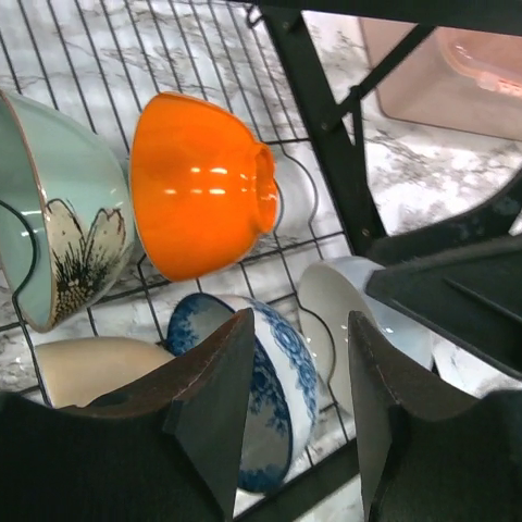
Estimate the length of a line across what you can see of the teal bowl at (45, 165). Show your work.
Actual span ≈ 10.0 cm
Opposite edges: (30, 99), (84, 307)
Span in the image = sqrt((84 - 30)^2 + (307 - 99)^2) = 215 px
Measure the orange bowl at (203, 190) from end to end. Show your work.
Actual span ≈ 10.1 cm
Opposite edges: (203, 101), (203, 274)
Span in the image = 274 - 101 = 173 px
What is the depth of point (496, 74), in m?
0.395
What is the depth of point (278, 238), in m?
0.369
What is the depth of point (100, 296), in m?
0.218
